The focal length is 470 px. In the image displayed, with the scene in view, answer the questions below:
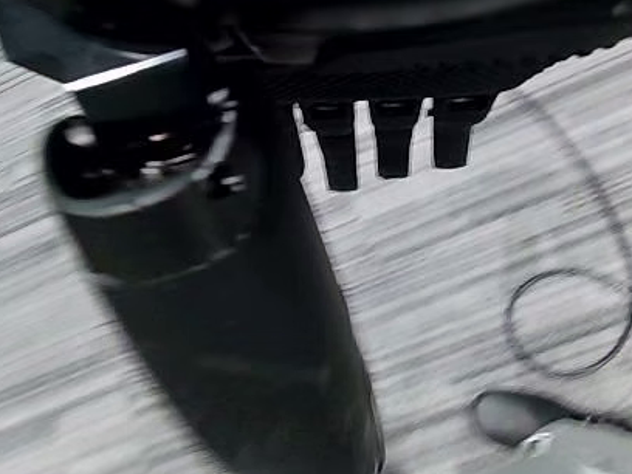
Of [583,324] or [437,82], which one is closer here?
[437,82]

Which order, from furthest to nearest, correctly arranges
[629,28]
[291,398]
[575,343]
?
[575,343], [291,398], [629,28]

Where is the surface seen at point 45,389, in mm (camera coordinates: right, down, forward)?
(-393, 222, 726)

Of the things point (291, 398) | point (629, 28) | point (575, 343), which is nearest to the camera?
point (629, 28)

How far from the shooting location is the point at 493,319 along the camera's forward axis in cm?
60.3

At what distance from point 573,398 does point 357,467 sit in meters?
0.596

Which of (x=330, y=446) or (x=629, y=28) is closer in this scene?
(x=629, y=28)

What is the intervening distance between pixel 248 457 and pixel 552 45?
0.276 feet

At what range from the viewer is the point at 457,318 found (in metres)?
0.613

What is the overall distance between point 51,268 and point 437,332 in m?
0.583

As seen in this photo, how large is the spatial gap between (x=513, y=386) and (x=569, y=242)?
20.1 centimetres

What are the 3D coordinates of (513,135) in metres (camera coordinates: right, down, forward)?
(0.274, -0.141, 0.621)

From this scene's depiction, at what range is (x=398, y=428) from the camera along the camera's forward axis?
611mm

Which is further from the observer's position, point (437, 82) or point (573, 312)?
point (573, 312)

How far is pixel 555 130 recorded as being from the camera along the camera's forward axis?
0.609 metres

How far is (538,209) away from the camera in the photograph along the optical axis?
60.7cm

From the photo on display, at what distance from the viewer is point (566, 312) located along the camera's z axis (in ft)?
1.923

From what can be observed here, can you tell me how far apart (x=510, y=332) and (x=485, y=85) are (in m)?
0.590

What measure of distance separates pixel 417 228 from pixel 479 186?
10.3cm

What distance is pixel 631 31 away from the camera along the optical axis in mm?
60

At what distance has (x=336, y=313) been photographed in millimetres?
85

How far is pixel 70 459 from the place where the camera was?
0.703 metres

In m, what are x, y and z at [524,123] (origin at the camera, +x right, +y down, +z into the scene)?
(0.289, -0.158, 0.619)
